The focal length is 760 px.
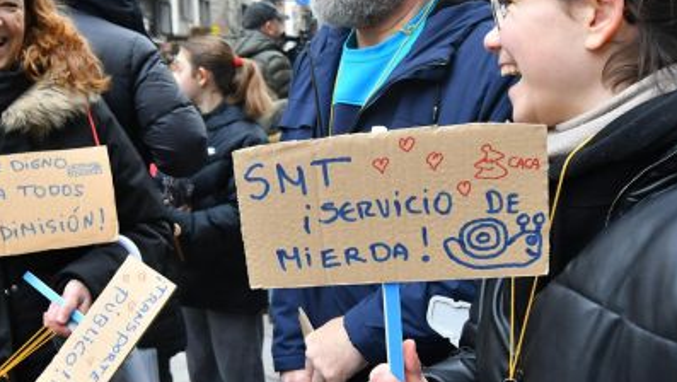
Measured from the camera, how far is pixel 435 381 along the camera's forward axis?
56.8 inches

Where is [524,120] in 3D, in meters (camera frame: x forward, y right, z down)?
(1.29, 0.31, -0.12)

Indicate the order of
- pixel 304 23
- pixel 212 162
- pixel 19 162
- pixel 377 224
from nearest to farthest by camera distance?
pixel 377 224
pixel 19 162
pixel 212 162
pixel 304 23

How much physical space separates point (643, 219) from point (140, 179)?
58.7 inches

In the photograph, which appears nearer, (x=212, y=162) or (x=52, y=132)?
(x=52, y=132)

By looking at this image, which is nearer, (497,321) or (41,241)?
(497,321)

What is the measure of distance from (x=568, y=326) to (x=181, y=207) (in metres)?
2.44

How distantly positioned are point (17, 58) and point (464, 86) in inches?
48.2

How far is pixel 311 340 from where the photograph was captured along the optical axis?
1737 mm

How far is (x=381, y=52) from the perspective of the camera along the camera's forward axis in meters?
2.01

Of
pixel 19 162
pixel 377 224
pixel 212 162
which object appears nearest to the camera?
pixel 377 224

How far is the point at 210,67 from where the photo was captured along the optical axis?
3.50m

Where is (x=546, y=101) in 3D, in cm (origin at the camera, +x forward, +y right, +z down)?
(124, 33, -14)

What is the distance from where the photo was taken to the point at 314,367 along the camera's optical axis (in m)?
1.72

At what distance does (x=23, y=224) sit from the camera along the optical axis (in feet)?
6.09

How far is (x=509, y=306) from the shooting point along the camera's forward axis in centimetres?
129

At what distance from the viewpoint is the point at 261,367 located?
3.31m

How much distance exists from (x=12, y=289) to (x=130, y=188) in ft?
1.43

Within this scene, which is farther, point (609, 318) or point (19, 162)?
point (19, 162)

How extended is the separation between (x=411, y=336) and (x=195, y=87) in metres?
2.13

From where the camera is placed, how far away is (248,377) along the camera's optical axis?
3.21 meters

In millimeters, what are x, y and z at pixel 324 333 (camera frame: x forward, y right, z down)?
(1733, -33, 326)

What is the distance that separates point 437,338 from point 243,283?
155cm
